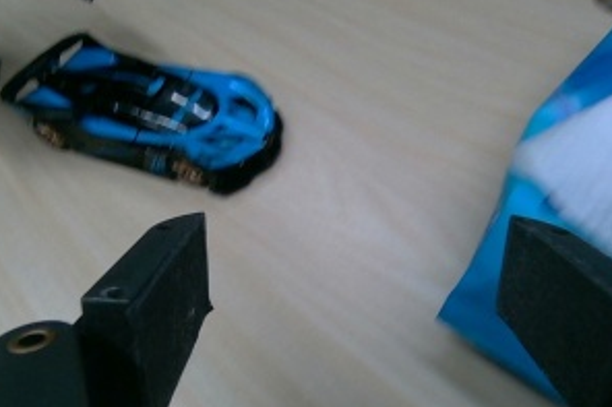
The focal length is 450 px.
Need to know how long the car is before moving on. (Unit: cm) Use a full sentence.
Taking its longest dimension, the car measures about 15.5cm.
